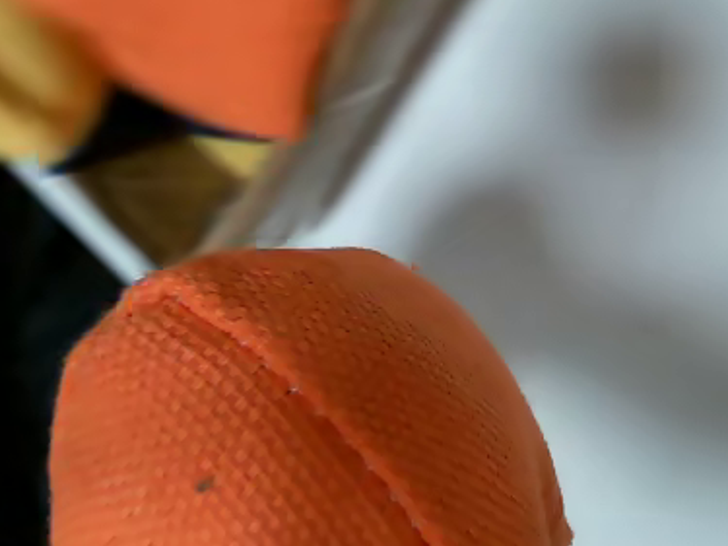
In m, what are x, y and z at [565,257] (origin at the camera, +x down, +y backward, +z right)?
(-0.005, -0.231, 0.070)

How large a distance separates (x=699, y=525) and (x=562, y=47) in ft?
0.625

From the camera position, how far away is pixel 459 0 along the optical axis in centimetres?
20.5

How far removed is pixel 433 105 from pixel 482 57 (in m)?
0.025

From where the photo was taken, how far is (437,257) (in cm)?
25.7

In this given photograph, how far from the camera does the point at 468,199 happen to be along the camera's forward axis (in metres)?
0.239

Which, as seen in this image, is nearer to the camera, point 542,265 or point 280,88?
point 280,88

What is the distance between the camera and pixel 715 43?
17.8cm

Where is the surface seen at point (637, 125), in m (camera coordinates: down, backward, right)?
(-0.045, -0.198, 0.083)

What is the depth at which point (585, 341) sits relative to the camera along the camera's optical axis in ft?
0.799

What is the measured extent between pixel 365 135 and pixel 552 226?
0.074 metres

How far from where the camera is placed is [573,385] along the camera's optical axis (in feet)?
0.838

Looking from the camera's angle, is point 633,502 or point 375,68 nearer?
point 375,68

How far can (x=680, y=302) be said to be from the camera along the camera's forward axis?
0.218 meters

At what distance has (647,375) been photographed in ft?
0.781

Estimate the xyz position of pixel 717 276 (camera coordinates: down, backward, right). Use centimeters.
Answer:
(0.1, -20.8, 11.2)

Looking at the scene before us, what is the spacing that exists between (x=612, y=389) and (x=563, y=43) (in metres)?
0.128

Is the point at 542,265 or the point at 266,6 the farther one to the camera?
the point at 542,265

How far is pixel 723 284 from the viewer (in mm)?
208

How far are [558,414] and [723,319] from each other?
0.254 feet

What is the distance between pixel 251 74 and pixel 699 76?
0.407ft
